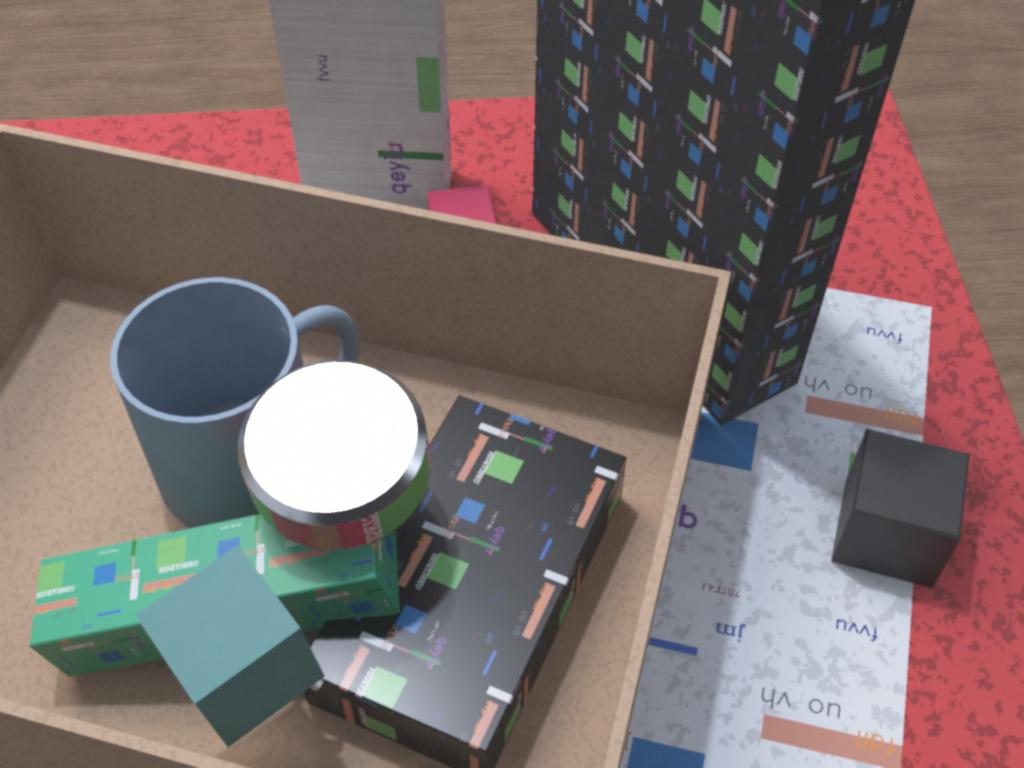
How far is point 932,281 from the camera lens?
0.787 m

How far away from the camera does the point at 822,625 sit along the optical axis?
2.124 ft

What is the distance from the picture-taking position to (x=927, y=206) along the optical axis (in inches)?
32.51

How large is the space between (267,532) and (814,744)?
27.8 centimetres

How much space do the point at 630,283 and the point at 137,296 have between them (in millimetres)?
312

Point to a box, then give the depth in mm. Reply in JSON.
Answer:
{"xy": [474, 587], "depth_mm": 611}

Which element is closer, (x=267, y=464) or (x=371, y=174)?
(x=267, y=464)

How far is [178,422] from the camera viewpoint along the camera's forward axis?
1.933 ft

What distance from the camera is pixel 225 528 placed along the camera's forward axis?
604 mm

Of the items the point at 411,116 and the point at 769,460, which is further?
the point at 411,116

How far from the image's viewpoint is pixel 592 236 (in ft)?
2.481

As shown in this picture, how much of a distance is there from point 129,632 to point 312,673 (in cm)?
10.3

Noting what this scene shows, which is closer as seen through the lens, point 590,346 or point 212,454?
point 212,454

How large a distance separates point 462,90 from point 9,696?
4.706 feet

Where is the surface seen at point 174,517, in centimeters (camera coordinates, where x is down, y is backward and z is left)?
(7.1, -68.0, 17.9)

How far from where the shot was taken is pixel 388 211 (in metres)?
0.655

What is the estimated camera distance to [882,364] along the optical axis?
748 mm

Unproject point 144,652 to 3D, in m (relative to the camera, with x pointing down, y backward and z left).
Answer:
(0.128, -0.608, 0.175)
